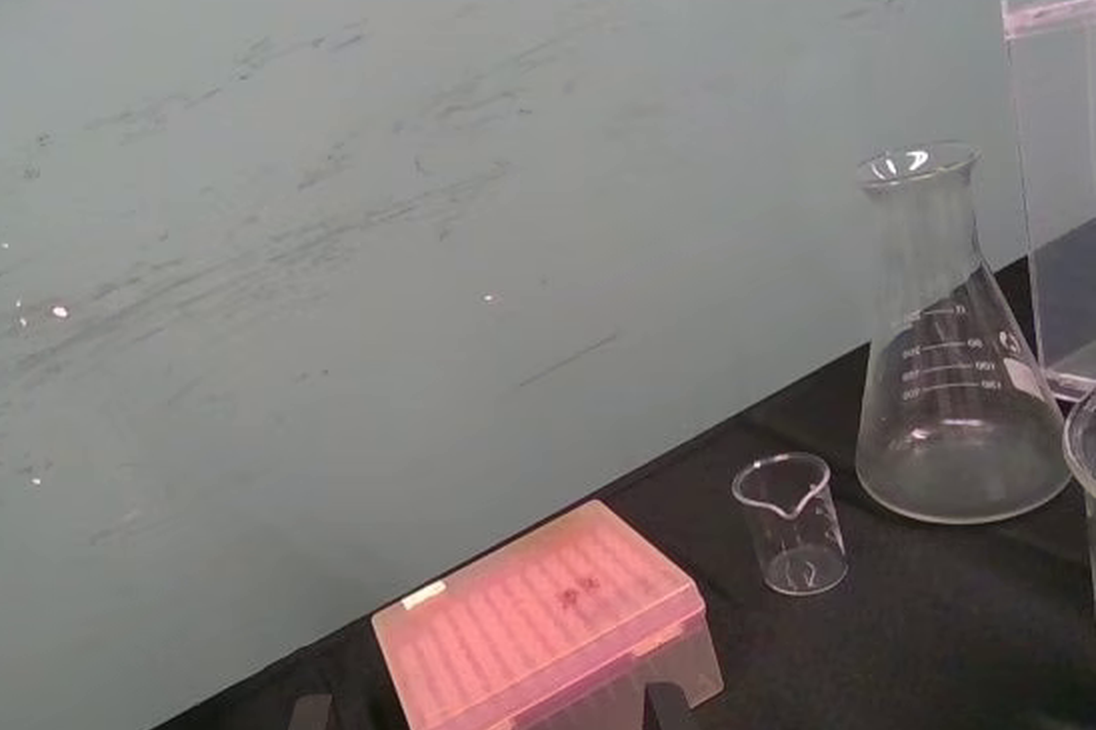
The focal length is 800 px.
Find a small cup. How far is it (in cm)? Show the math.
Position in the image: (791, 525)
Endpoints: (750, 533), (837, 516)
Apparent size = sqrt((837 - 750)^2 + (533 - 516)^2) = 89 px
Physical size ≈ 3.4 cm
Depth = focal length * physical size / apparent size = 800 * 3.4 / 89 = 30.6 cm
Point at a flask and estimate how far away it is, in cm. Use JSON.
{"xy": [957, 369], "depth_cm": 30.6}
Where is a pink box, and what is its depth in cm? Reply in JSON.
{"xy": [537, 651], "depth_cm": 29.5}
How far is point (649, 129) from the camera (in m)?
0.653
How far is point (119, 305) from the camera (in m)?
0.564
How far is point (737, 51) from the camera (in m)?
0.657
